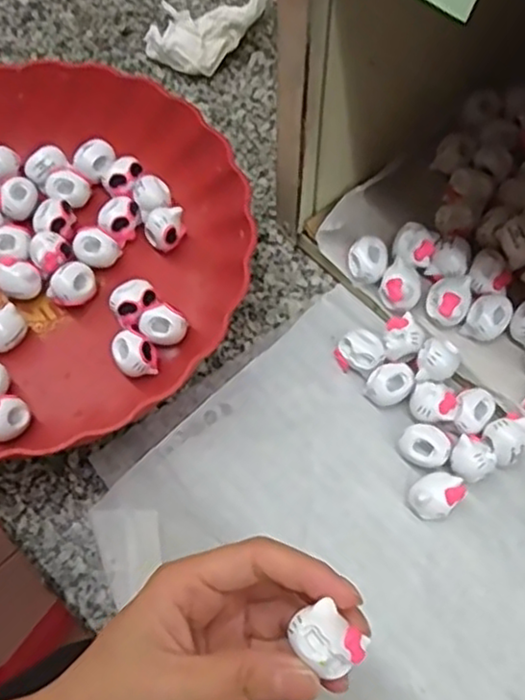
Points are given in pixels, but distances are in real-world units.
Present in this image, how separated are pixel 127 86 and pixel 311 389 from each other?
0.215 metres

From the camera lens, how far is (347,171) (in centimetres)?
39.4

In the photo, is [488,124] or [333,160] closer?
[333,160]

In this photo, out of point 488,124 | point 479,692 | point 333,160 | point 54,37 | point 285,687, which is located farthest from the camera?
point 54,37

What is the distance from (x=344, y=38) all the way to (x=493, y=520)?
0.233 metres

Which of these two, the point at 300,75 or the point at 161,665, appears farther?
the point at 300,75

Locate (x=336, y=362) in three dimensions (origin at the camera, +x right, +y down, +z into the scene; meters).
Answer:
(0.041, 0.008, 0.385)

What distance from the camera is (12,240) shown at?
404mm

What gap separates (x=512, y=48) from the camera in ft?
1.546

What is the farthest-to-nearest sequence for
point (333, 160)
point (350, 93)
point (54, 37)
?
point (54, 37), point (333, 160), point (350, 93)

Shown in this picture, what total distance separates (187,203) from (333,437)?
172mm

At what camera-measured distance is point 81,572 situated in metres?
0.333

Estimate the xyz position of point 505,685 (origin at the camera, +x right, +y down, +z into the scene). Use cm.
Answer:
(11.0, 15.2, 30.0)

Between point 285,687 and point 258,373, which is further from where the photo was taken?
point 258,373

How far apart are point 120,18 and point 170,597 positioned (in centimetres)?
44.2

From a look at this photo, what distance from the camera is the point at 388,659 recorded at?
30.6cm

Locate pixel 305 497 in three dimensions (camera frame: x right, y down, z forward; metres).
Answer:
(0.022, 0.075, 0.344)

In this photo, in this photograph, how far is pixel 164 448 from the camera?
353mm

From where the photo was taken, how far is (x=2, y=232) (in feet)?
1.335

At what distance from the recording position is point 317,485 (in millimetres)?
348

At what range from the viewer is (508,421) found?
1.118ft

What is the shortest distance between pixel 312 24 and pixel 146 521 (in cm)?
23.4

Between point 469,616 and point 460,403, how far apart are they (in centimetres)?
10.5
